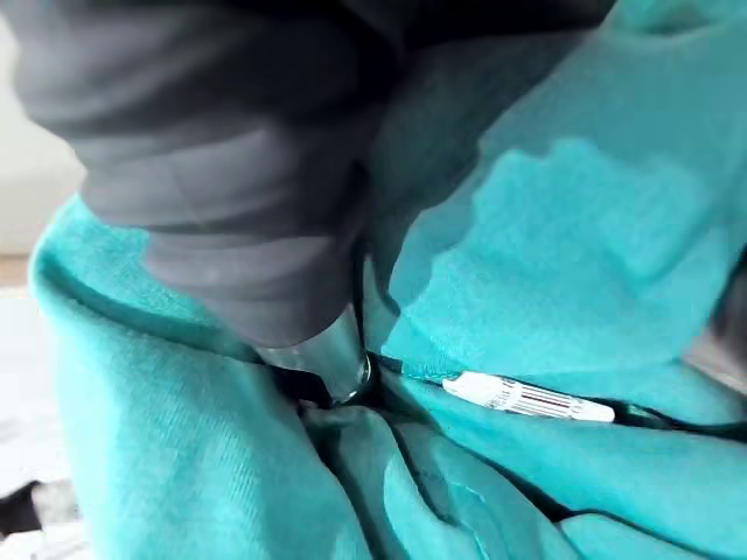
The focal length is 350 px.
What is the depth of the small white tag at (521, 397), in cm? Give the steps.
Real size ≈ 4.2 cm
Endpoints: (442, 382), (614, 416)
Size in pixels = sqrt((614 - 442)^2 + (416 - 382)^2) = 175 px
Depth = focal length * real size / size in pixels = 350 * 4.2 / 175 = 8.4 cm
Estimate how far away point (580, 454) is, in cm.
8.3
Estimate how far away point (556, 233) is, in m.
0.072
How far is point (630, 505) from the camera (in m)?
0.079
